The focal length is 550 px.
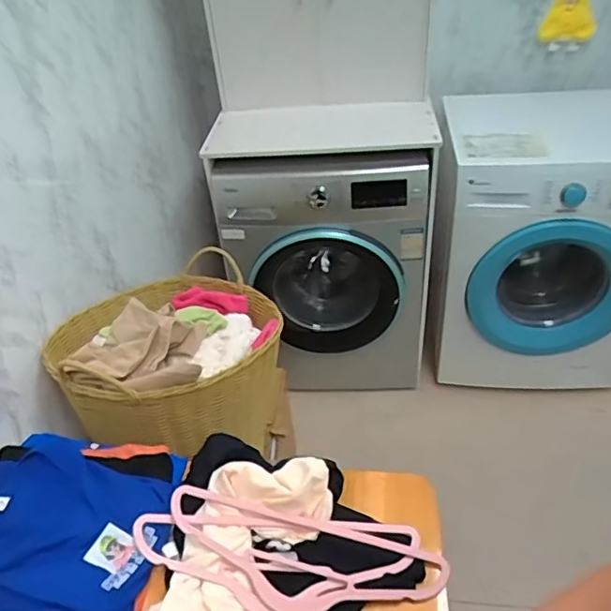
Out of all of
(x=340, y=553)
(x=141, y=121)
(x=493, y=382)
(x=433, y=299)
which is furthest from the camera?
(x=493, y=382)

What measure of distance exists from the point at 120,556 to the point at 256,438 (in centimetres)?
64.6

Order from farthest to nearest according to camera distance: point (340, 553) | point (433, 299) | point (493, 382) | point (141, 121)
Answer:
point (493, 382), point (433, 299), point (141, 121), point (340, 553)

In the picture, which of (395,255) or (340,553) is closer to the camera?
(340,553)

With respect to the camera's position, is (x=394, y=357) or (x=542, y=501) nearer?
(x=394, y=357)

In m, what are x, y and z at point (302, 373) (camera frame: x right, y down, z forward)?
(-0.011, 0.236, 1.919)

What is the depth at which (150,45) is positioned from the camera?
1612 millimetres

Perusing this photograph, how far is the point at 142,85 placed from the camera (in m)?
1.547

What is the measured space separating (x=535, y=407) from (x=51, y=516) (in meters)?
1.725

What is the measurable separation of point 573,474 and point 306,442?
101.3 cm

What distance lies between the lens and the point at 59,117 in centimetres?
117.2

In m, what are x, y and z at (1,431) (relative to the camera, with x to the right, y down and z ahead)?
(-0.541, 0.224, 0.984)

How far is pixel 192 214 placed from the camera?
6.596 ft

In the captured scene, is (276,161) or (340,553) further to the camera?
(276,161)

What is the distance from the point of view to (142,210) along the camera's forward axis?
1.588 meters

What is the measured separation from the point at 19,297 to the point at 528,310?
1511mm

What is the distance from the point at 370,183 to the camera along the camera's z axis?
62.02 inches

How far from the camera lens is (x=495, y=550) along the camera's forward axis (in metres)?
2.153

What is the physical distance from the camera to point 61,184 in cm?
118.3

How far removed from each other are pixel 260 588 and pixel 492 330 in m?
1.327

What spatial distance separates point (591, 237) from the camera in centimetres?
164.8

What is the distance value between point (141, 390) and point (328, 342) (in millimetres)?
965

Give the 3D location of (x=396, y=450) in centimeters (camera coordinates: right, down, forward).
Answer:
(34.9, 55.3, 211.5)
